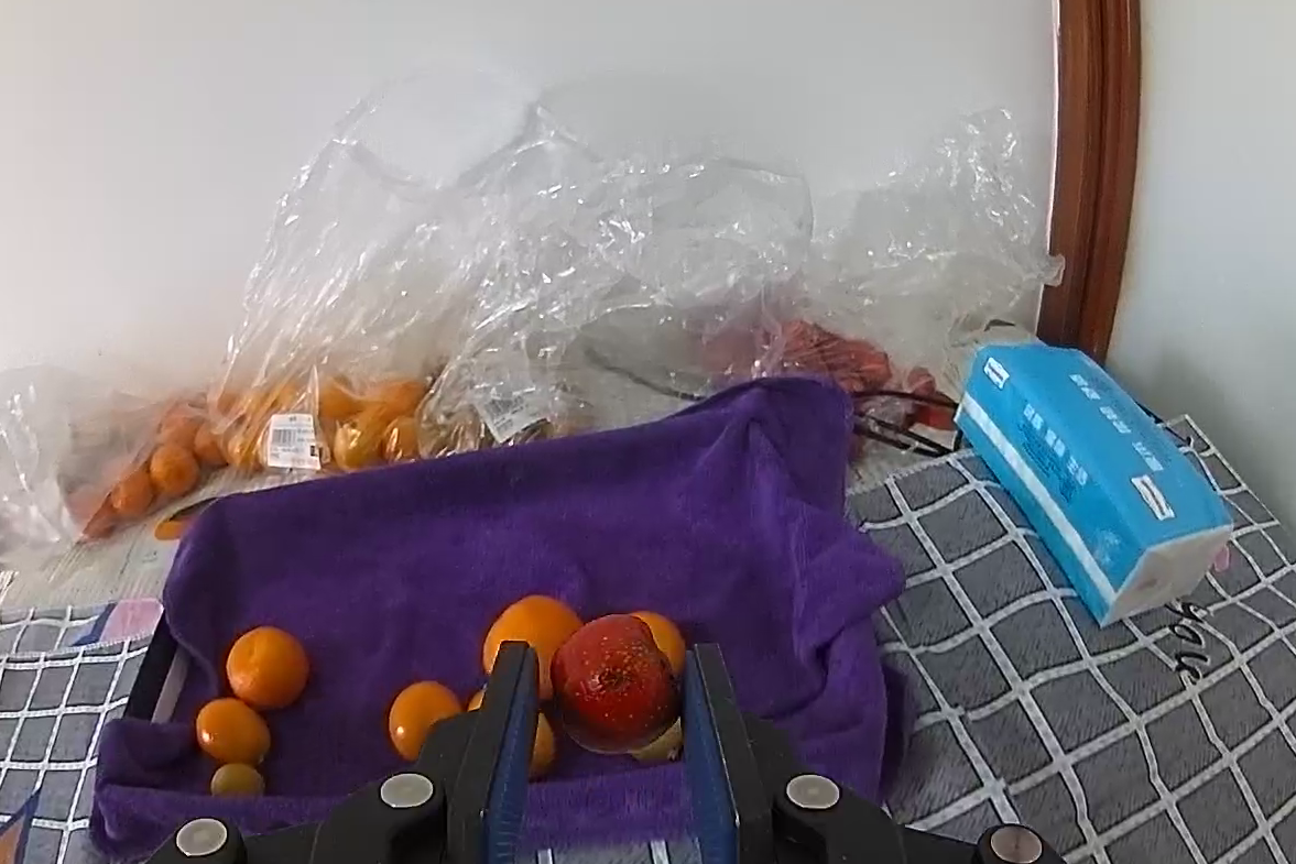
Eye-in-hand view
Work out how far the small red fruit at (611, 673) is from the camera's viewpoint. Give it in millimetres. About 111 mm.
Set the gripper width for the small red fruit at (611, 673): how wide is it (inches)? About 0.8 in.
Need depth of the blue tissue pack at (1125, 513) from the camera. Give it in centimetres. About 23.2 cm.
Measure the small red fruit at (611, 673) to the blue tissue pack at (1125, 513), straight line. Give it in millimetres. About 255 mm.
